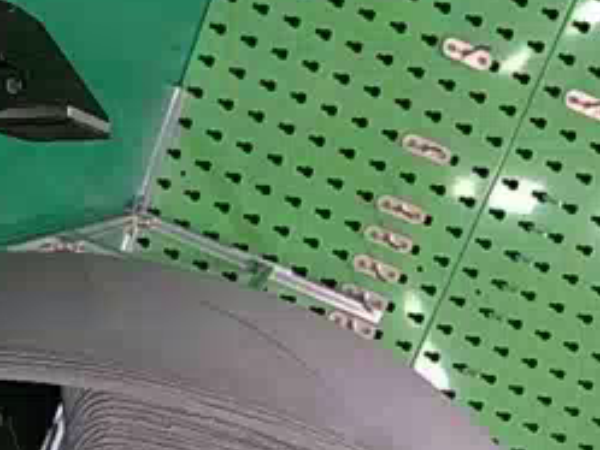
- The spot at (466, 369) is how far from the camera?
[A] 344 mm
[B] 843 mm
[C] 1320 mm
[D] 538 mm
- [B] 843 mm
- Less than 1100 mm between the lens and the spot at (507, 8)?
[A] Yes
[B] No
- [A] Yes
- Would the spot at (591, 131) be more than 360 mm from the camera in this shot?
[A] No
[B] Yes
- [B] Yes
